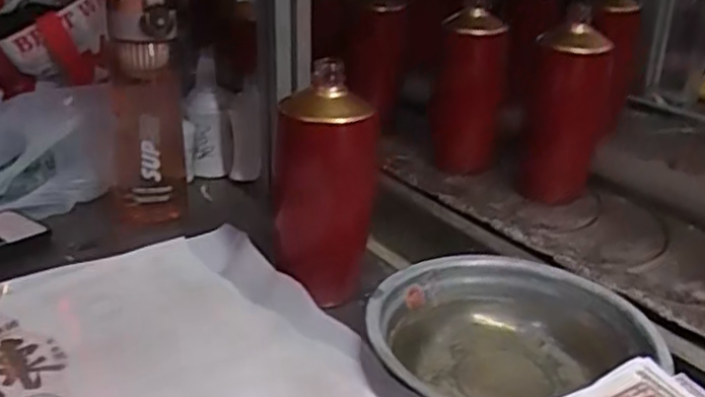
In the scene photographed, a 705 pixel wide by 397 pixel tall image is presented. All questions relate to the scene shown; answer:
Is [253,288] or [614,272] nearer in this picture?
[253,288]

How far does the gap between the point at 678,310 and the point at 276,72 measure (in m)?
0.67

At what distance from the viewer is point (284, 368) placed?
1.578 feet

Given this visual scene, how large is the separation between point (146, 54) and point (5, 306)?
24.8 centimetres

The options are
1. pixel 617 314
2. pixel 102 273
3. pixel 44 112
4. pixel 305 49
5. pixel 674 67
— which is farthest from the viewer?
pixel 674 67

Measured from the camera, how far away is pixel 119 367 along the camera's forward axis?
0.49m

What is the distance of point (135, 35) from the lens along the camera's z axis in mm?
578

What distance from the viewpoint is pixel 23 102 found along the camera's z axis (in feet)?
2.33

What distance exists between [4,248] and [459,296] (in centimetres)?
40.1

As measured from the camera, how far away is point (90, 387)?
464 mm

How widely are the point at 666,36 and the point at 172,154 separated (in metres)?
0.86

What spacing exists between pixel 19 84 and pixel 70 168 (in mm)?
113

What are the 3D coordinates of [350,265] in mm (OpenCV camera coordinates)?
(-2, 64, 648)

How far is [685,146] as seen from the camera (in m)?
0.97

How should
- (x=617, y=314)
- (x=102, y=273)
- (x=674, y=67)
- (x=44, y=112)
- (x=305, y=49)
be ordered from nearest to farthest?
(x=617, y=314), (x=102, y=273), (x=44, y=112), (x=305, y=49), (x=674, y=67)

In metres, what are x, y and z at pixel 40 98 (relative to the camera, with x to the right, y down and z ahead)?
(-0.322, -0.103, 0.699)

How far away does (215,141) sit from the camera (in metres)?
0.79

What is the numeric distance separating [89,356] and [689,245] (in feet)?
1.81

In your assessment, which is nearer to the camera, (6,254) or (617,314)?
(617,314)

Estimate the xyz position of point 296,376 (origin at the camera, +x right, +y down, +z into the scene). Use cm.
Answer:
(-3.9, 12.2, 47.2)

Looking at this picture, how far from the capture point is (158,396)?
0.46m

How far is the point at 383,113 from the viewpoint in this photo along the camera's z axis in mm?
1001

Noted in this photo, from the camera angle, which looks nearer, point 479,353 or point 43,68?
point 479,353
